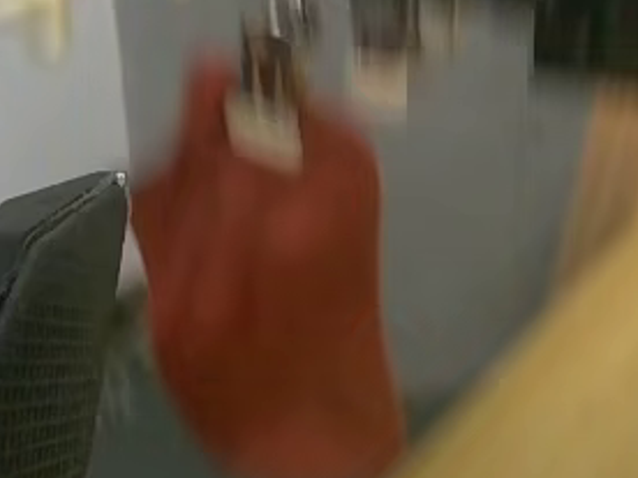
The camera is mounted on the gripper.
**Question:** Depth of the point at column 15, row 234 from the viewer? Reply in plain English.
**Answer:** By my estimate, the point at column 15, row 234 is 0.080 m from the camera.

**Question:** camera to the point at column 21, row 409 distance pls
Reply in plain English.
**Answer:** The point at column 21, row 409 is at a depth of 0.072 m.

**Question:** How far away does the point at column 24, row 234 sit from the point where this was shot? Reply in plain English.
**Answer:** The point at column 24, row 234 is at a depth of 0.080 m.

